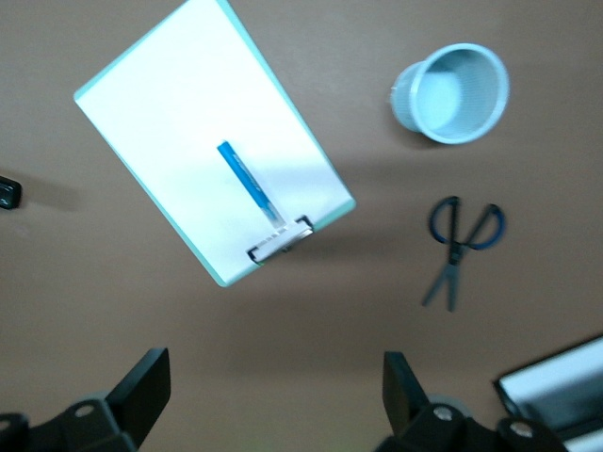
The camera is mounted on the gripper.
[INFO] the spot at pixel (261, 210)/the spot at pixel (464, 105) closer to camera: the spot at pixel (464, 105)
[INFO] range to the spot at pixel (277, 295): 52 centimetres
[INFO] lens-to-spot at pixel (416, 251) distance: 49 centimetres
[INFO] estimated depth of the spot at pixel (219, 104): 44 centimetres
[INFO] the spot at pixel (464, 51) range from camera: 34 centimetres
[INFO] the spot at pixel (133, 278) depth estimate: 52 centimetres
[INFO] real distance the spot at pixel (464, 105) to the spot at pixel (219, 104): 29 centimetres
